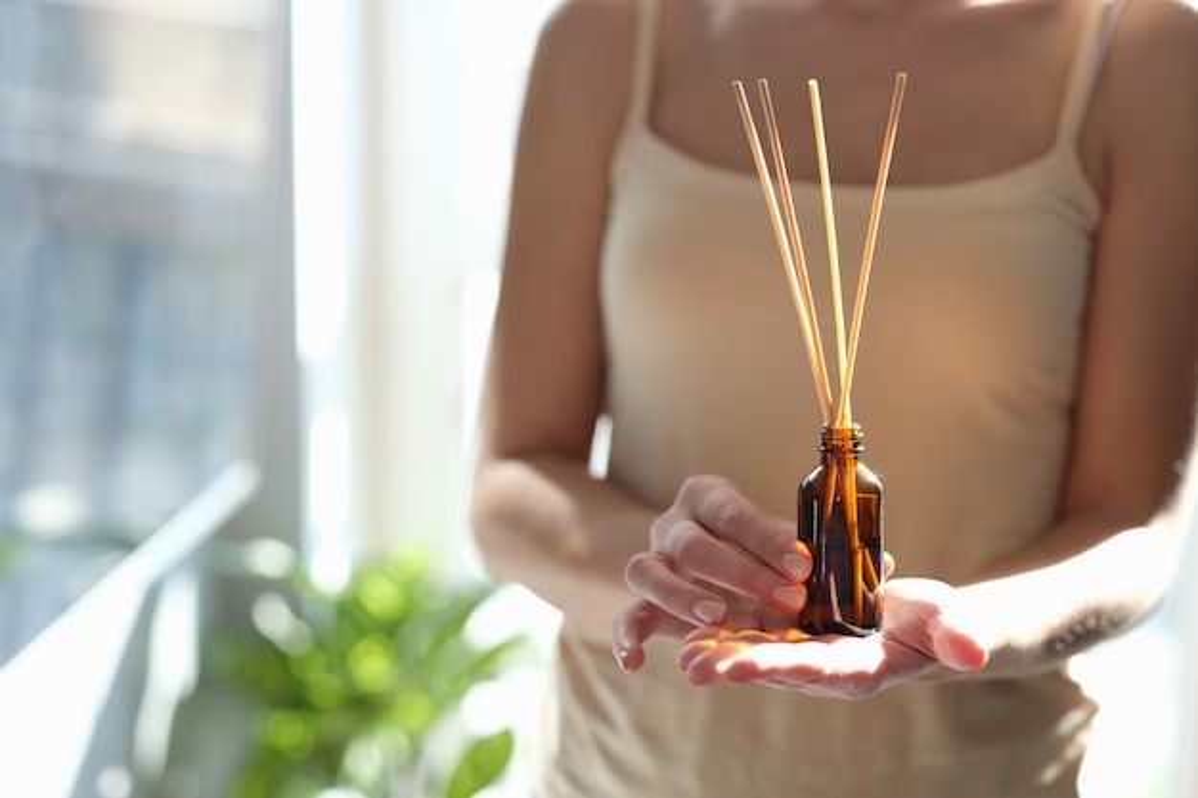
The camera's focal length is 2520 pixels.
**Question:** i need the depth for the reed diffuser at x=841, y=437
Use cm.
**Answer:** Approx. 111.3 cm

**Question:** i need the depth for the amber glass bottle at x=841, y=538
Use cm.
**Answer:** Approx. 111.5 cm

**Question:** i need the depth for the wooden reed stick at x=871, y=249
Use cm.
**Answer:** Approx. 112.8 cm

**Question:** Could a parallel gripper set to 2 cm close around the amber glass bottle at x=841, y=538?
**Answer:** No

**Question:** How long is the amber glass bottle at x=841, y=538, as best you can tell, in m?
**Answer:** Approx. 0.092 m

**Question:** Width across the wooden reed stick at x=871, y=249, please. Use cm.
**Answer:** Approx. 0.3 cm

